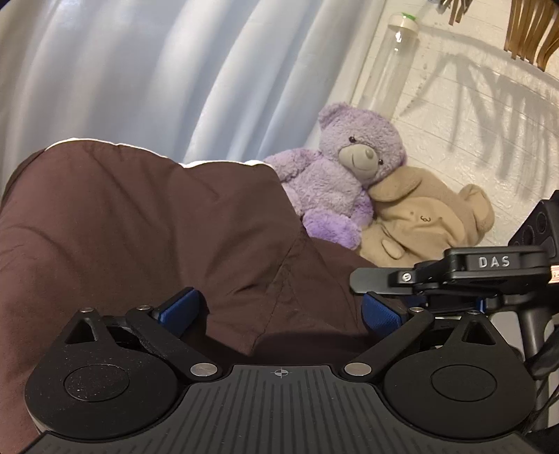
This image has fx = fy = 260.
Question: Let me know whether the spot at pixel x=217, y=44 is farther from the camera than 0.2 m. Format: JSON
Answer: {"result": true}

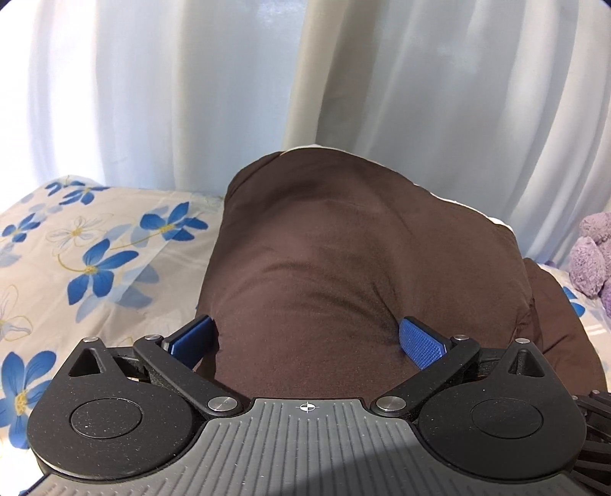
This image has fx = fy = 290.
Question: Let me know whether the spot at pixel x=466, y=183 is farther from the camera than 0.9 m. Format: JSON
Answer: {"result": false}

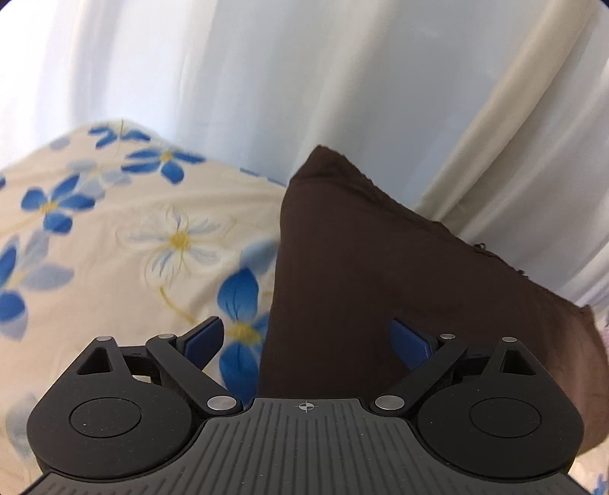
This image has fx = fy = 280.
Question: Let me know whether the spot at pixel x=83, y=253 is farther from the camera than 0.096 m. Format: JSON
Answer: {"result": true}

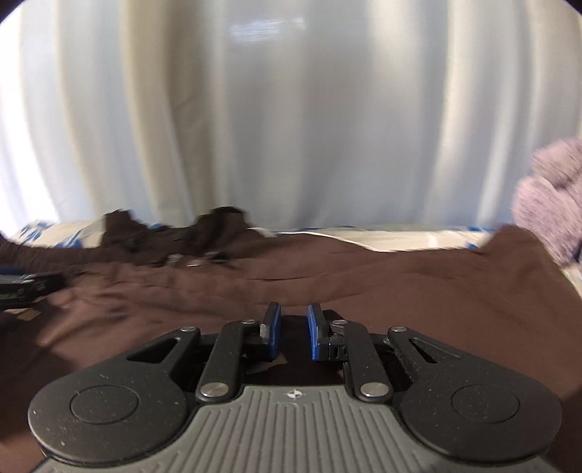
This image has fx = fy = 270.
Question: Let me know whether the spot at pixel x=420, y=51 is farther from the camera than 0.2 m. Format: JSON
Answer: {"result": true}

